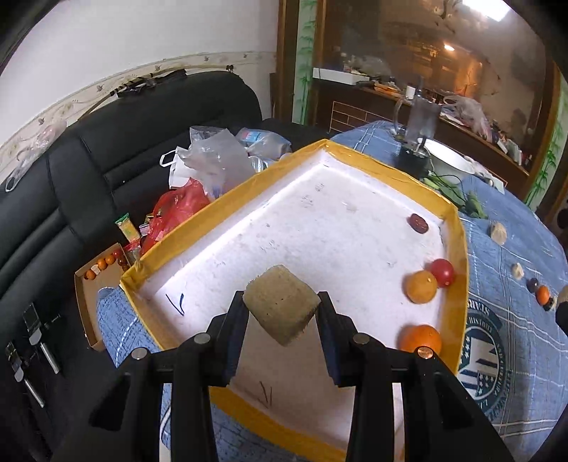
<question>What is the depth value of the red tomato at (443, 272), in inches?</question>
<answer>Around 7 inches.</answer>
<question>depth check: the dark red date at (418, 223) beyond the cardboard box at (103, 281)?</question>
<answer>No</answer>
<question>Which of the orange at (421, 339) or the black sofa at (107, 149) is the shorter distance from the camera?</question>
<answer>The orange.</answer>
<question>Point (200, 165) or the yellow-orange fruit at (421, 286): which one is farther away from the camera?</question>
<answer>Point (200, 165) is more distant.</answer>
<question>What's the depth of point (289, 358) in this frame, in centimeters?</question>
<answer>14 centimeters or so.</answer>
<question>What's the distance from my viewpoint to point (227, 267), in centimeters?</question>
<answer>It's 18 centimeters away.</answer>
